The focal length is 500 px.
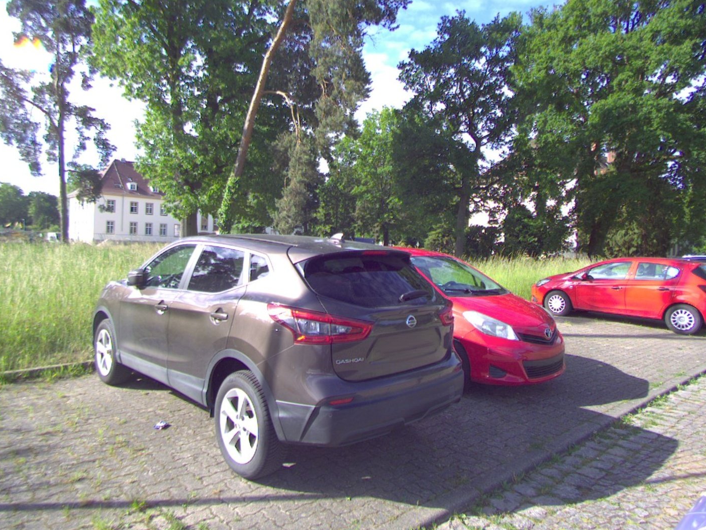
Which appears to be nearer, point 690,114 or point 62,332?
point 62,332

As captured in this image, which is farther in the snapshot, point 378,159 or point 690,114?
point 378,159

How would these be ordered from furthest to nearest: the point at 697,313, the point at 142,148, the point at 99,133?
the point at 99,133
the point at 142,148
the point at 697,313

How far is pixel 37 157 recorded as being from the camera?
3957cm

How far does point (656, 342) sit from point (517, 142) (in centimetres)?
3373

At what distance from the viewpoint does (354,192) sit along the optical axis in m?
56.7

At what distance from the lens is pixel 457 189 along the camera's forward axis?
35733 mm

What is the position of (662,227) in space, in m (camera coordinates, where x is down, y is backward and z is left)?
(-3.80, -54.25, -32.07)

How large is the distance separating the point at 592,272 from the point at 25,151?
1682 inches

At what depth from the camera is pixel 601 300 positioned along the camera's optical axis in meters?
11.7

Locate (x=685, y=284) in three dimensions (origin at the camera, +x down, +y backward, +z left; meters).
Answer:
(0.38, -10.61, -6.68)

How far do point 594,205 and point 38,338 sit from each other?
3848 centimetres

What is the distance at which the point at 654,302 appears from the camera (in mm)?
10962

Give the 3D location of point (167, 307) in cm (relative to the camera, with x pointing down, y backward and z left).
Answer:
(35, -414, 158)

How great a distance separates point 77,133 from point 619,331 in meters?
43.6

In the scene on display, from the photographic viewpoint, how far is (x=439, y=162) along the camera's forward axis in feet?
106

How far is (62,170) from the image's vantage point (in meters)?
38.4

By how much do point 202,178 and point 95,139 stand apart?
54.4 feet

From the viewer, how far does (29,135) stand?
3903cm

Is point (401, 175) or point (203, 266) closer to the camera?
point (203, 266)

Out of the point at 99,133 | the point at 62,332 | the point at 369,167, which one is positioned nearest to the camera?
the point at 62,332

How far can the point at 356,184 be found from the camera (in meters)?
66.1

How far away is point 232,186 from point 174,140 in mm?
4860
